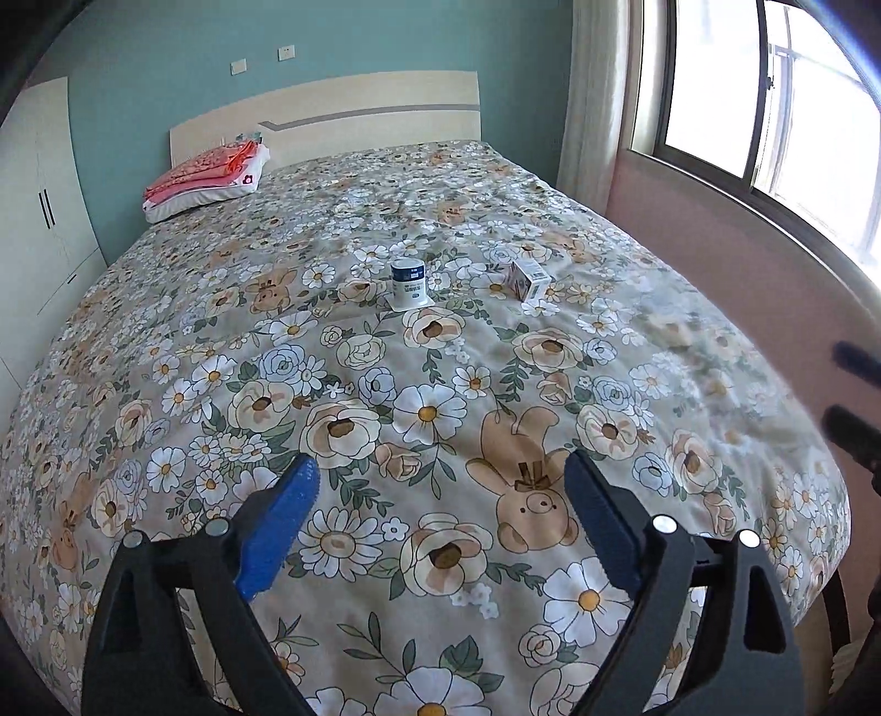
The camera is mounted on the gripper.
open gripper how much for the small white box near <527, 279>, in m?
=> About 0.072 metres.
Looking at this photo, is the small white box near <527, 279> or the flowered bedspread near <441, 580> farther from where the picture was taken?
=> The small white box is more distant.
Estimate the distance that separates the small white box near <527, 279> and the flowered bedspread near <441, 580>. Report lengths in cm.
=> That's roughly 42.2 centimetres.
